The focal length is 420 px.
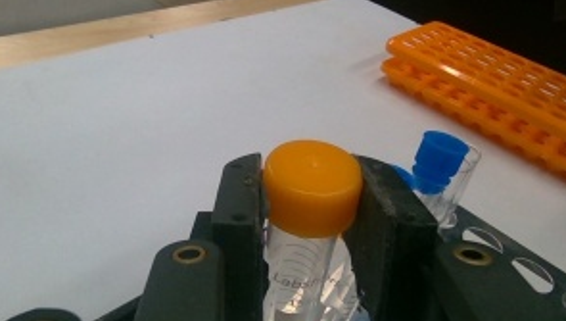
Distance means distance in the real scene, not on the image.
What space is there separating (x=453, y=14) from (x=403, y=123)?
3.074 ft

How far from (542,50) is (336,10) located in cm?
68.9

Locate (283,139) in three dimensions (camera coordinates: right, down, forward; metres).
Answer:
(0.000, -0.018, 0.362)

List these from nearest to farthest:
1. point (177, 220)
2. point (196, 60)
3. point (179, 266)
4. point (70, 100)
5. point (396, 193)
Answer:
point (179, 266), point (396, 193), point (177, 220), point (70, 100), point (196, 60)

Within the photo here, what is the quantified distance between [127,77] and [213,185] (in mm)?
163

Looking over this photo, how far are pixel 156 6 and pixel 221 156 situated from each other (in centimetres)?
217.8

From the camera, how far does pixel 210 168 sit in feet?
1.029

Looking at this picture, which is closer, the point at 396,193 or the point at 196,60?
the point at 396,193

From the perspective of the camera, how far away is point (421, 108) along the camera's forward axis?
1.481ft

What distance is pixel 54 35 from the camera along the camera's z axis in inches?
18.27

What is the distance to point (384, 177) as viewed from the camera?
0.097 metres

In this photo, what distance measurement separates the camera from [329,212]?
3.65 inches

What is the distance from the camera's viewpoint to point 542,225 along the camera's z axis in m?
0.337

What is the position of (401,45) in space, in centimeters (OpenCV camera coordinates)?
(12.4, -12.0, 45.1)

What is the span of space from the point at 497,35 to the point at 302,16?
29.83 inches

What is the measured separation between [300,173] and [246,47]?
41.7 cm

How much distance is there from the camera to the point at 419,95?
45.9 cm

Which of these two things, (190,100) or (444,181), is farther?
(190,100)

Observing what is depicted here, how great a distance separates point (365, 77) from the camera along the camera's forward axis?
1.589 ft

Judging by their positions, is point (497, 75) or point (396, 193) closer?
point (396, 193)

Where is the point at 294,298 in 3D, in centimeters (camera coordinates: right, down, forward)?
(0.3, 3.4, 10.0)

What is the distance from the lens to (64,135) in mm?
309

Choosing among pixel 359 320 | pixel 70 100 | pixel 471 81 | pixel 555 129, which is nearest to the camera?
pixel 359 320
